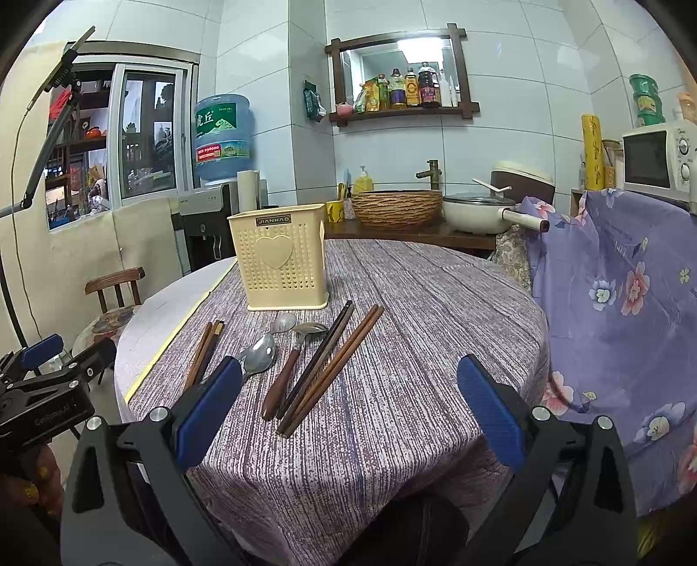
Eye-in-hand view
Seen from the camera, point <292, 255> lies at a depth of 38.2 cm.
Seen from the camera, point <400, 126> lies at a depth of 118.5 cm.
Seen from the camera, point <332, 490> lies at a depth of 14.9 cm.
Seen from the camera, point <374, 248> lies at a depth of 74.3 cm.
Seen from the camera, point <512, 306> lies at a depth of 36.4 cm.
